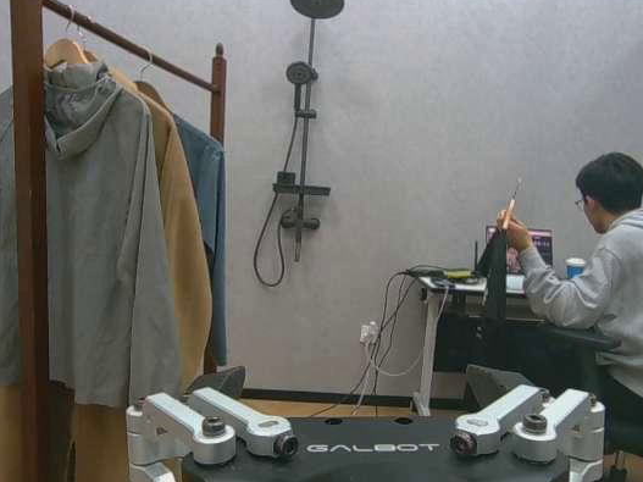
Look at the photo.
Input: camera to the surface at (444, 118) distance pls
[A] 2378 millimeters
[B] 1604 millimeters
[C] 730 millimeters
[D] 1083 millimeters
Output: A
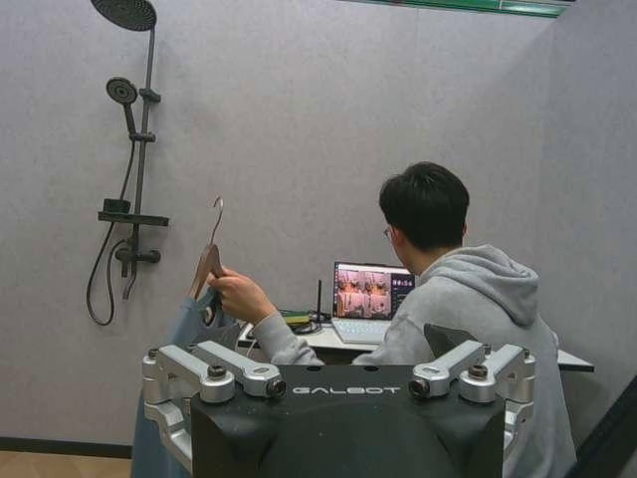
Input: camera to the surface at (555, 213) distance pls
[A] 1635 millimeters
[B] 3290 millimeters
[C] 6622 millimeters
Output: A
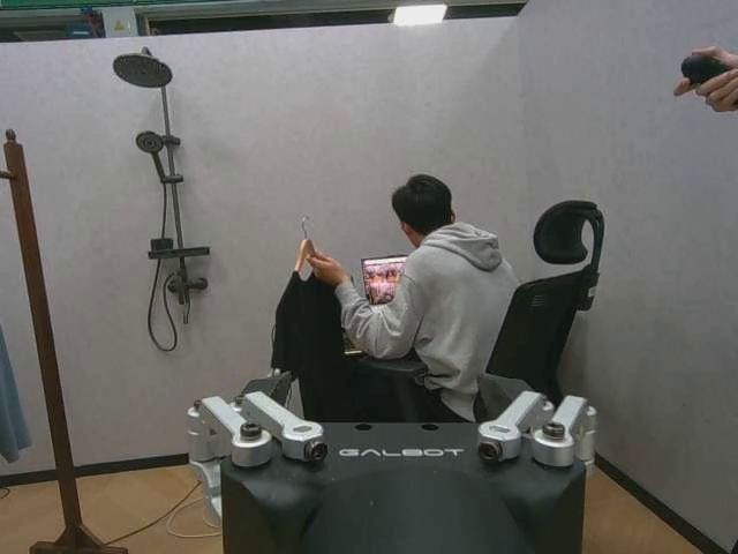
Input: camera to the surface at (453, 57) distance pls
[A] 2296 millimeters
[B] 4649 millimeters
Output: A
